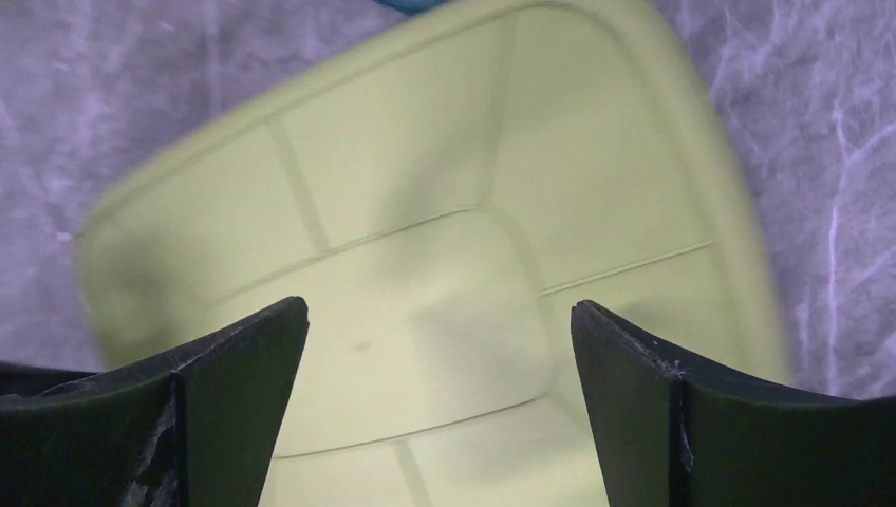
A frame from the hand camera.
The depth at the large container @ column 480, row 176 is 18 cm.
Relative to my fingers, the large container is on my right.
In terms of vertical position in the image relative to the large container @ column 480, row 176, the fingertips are further down.
